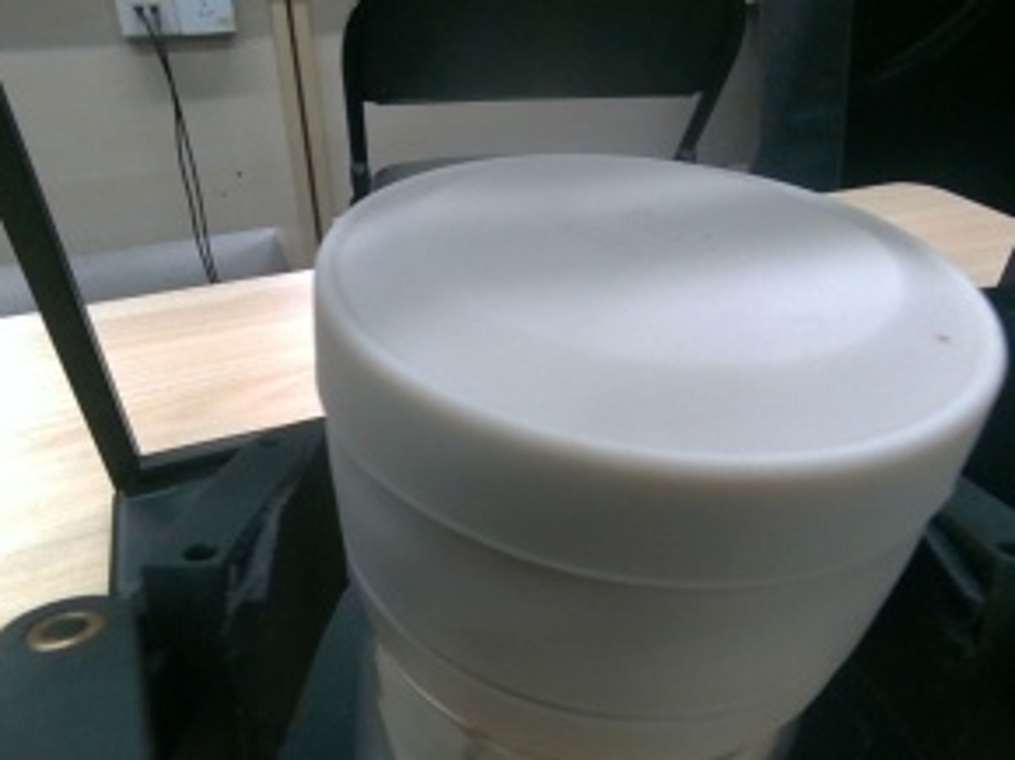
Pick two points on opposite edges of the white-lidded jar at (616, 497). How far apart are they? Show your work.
Actual span ≈ 5.4 cm
Edges: (337, 497), (946, 497)
Span in pixels = 946 − 337 = 609 px
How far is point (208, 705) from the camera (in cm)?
7.1
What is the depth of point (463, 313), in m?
0.07
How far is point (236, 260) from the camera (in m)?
1.45
